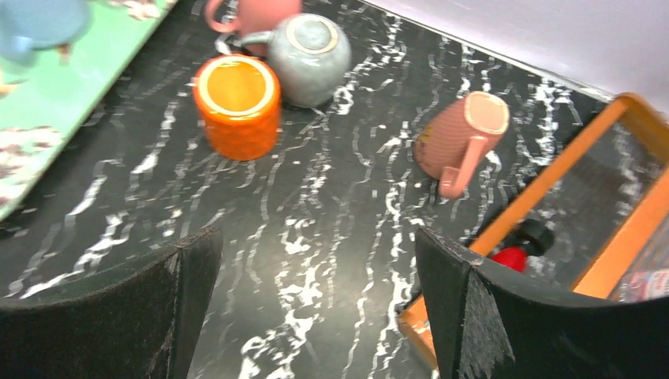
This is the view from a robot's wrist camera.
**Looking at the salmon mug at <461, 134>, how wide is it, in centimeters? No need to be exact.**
approximately 7 cm

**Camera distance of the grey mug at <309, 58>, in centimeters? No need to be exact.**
approximately 37 cm

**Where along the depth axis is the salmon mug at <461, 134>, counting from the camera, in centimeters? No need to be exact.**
approximately 37 cm

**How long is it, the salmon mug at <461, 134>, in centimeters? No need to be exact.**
approximately 12 cm

